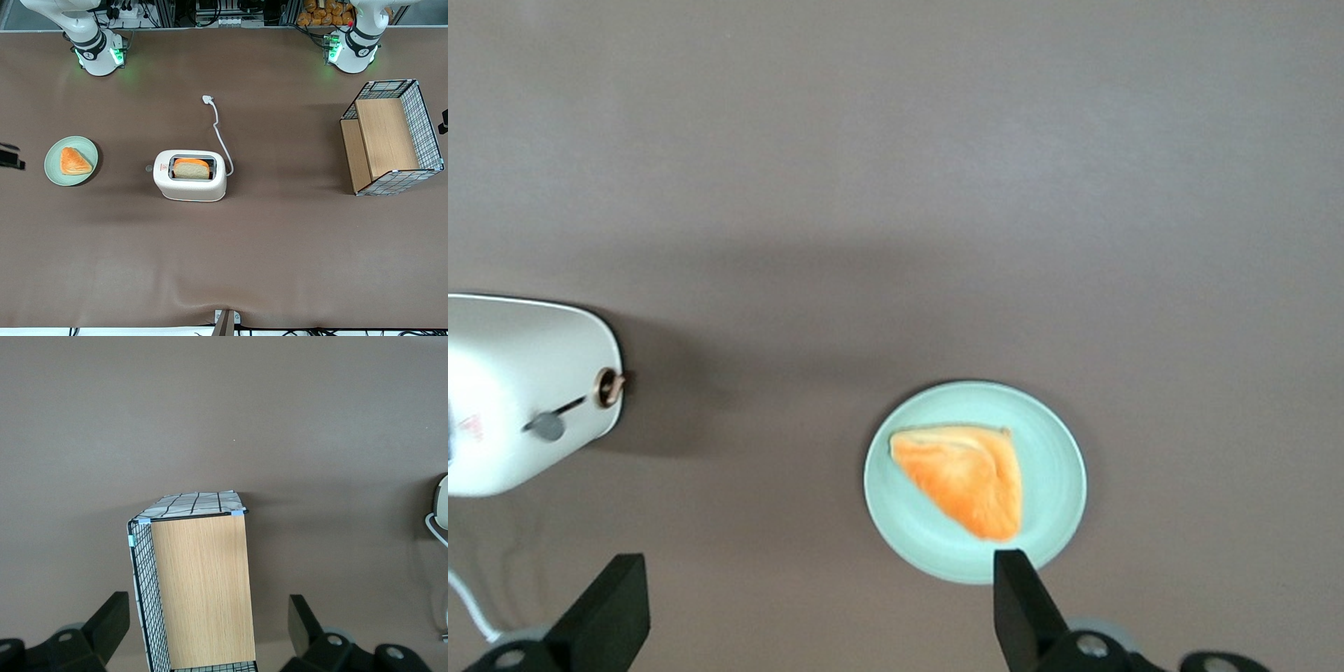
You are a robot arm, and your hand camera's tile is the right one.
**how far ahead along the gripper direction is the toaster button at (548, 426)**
About 11.1 in along the axis.

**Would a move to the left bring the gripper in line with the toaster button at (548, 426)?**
Yes

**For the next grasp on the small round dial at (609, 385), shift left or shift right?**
I'm going with left.

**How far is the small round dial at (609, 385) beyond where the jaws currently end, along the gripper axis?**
15.2 in forward.

